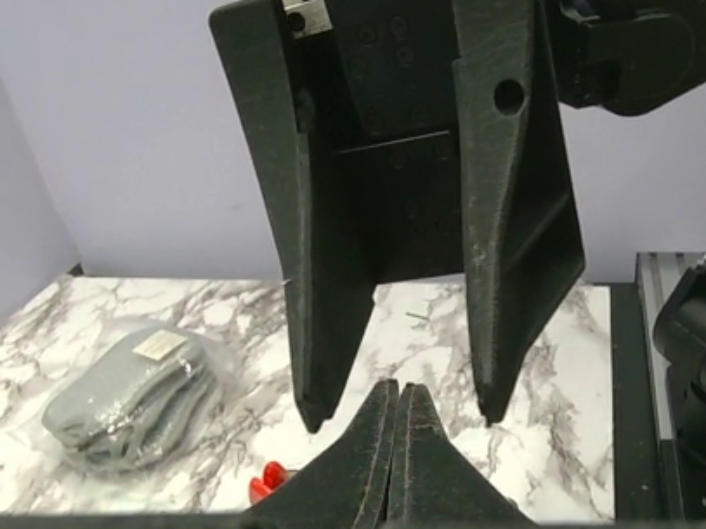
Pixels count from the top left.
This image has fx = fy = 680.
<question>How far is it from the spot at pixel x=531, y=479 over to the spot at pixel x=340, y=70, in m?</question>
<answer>0.394</answer>
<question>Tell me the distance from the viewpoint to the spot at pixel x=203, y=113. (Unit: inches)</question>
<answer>32.4</answer>
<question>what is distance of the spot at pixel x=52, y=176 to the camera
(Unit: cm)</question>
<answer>93.4</answer>
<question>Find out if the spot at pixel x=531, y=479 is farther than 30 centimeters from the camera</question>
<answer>yes</answer>
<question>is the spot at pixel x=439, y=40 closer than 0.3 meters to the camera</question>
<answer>yes</answer>
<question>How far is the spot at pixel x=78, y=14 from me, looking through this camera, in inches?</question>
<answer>31.8</answer>
